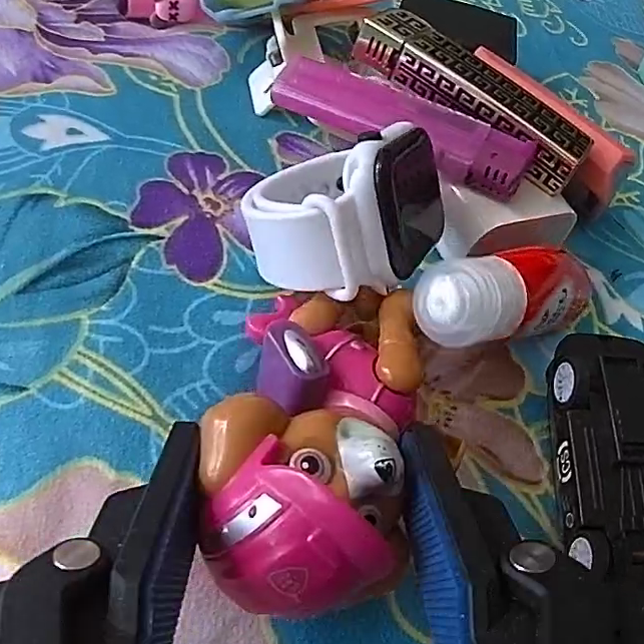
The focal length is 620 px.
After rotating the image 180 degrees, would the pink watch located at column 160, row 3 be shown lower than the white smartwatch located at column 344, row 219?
yes
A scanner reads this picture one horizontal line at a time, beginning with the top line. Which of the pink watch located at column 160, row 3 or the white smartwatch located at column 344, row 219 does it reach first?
the pink watch
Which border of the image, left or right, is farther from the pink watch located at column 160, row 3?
right
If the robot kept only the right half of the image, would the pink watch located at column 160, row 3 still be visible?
no
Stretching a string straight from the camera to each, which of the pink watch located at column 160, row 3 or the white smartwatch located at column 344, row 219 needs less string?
the white smartwatch
